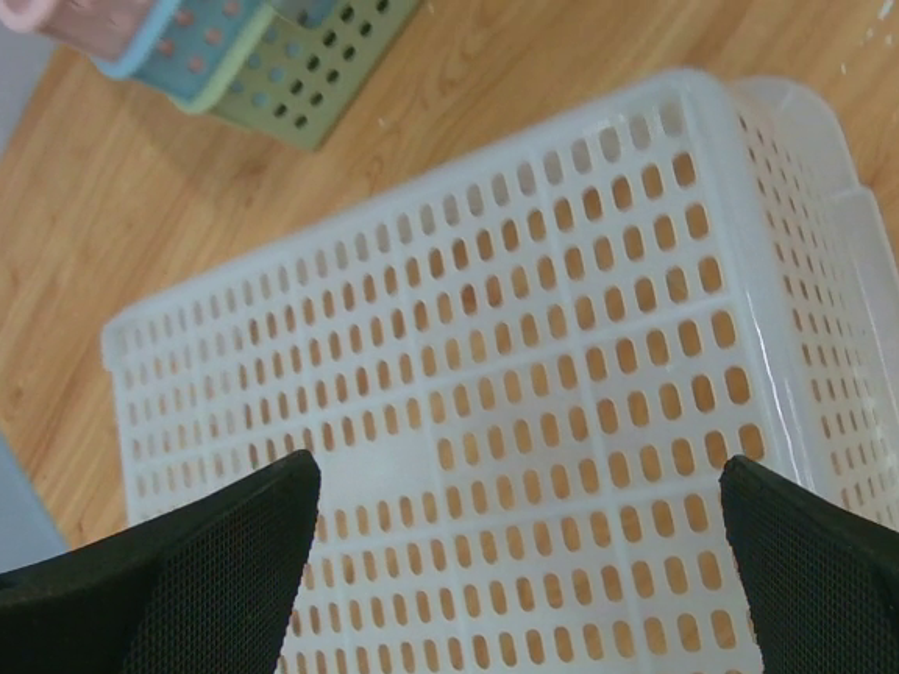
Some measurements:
Prompt: What depth would a depth sensor at the camera report for the white basket at (603, 312)? Report lengths in centimeters. Answer in a sentence.
Response: From where the picture was taken, the white basket at (603, 312) is about 19.8 centimetres away.

Prompt: Gripper pointing at the white basket at (603, 312) with under 1 centimetre of offset from its axis?
Response: nope

Prompt: Forward distance along the approach axis, fingertips to the teal basket at (184, 38)? Report lengths in centimeters. Answer in a sentence.
Response: Measured along the approach axis, the fingertips are short of the teal basket at (184, 38) by 20.4 centimetres.

Prompt: Is the teal basket at (184, 38) sitting left or right of the fingertips? Answer in a sentence.
Response: To reach the teal basket at (184, 38), the hand has to go left.

